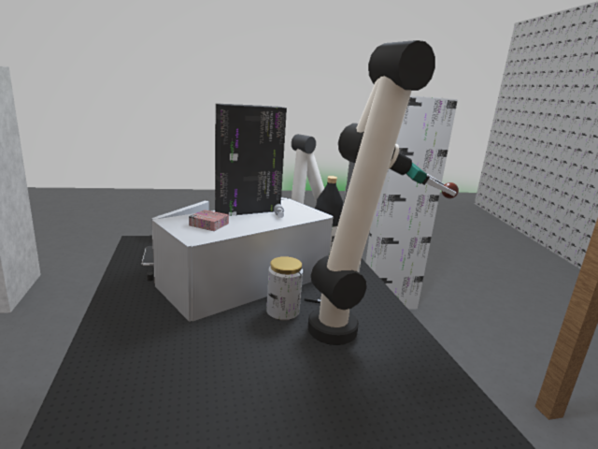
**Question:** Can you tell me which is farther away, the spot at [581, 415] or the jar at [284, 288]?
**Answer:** The spot at [581, 415].

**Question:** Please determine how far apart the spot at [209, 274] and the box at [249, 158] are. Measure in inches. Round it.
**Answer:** Around 14 inches.

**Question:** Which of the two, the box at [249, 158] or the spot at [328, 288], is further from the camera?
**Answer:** The box at [249, 158].

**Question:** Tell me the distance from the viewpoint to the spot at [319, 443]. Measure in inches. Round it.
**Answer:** Around 27 inches.

